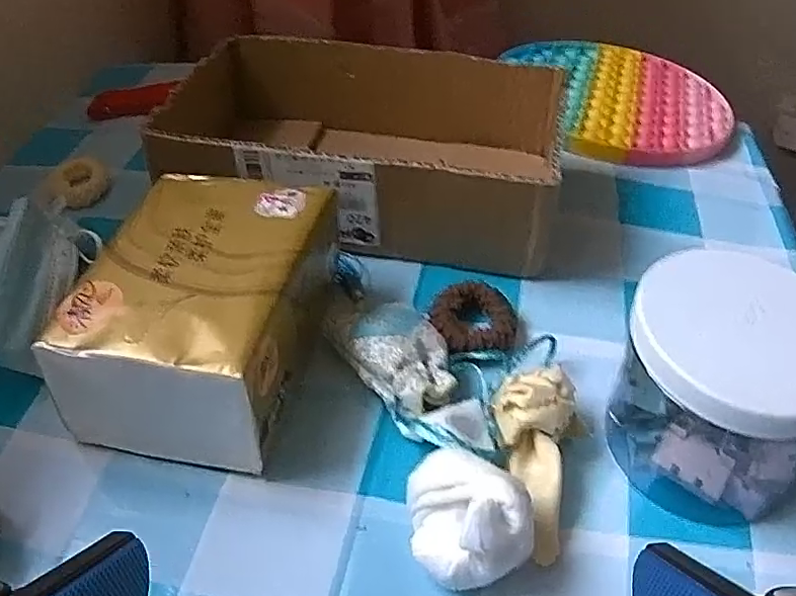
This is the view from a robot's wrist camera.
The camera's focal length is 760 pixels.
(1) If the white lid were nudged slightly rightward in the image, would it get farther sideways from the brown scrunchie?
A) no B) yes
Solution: B)
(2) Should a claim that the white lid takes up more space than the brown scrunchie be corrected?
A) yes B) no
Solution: B)
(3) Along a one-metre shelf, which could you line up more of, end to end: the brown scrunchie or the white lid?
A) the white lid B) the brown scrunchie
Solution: B)
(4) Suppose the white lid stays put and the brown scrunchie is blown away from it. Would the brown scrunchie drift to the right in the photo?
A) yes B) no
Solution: B)
